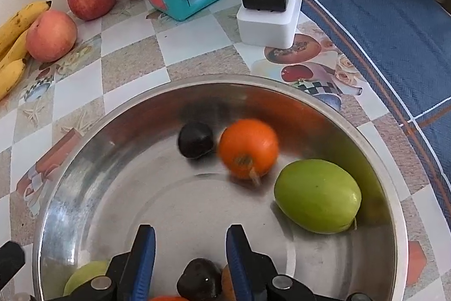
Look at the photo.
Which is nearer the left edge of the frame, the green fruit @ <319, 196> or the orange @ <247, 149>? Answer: the orange
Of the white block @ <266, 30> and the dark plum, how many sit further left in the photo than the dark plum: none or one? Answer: none
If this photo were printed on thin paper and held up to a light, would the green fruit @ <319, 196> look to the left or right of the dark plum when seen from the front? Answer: right
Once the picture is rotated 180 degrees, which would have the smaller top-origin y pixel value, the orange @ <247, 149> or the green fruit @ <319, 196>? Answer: the green fruit
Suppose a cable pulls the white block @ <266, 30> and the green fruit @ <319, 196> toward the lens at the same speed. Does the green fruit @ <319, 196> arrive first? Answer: yes
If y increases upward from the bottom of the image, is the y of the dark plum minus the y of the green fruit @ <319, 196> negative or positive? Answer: positive
